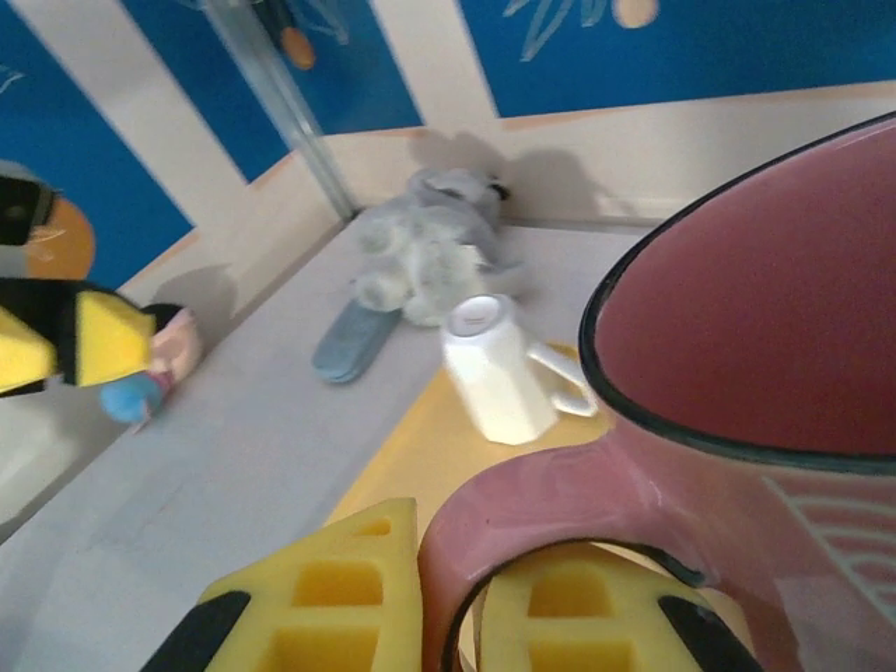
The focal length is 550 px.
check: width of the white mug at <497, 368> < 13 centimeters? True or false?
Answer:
True
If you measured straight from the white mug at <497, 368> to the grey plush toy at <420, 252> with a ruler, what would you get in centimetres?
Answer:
Approx. 20.0 centimeters
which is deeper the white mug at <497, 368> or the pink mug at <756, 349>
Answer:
The white mug
